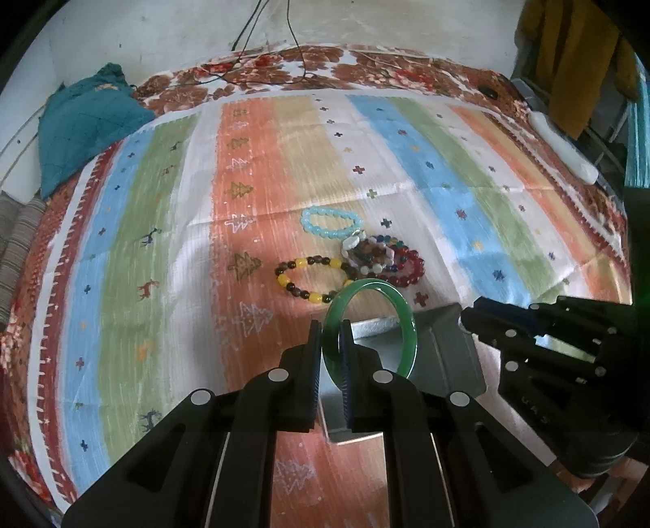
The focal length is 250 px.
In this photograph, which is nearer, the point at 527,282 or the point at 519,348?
the point at 519,348

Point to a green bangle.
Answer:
(408, 325)

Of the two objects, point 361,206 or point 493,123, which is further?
point 493,123

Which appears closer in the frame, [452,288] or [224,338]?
[224,338]

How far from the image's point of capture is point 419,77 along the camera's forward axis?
0.650m

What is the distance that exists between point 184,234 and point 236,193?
0.097m

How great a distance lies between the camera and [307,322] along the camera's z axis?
0.828 ft

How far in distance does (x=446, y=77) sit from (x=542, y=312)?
98.0 cm

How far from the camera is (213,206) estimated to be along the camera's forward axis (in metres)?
0.320

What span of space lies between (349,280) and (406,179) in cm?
21.2

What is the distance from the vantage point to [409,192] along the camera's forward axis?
14.12 inches

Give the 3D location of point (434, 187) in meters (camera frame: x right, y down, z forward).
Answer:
(0.172, -0.132, 0.371)

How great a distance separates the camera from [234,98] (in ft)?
1.646

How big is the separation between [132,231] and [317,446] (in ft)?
1.240

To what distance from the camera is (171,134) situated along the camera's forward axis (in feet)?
1.379

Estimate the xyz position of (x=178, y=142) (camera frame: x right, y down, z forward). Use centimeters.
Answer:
(-31.7, -26.3, 40.4)

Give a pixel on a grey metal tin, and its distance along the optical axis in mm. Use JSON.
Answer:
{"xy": [443, 345], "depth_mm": 228}

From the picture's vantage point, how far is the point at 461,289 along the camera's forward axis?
0.281 m

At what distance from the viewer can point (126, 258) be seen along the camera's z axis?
269 millimetres
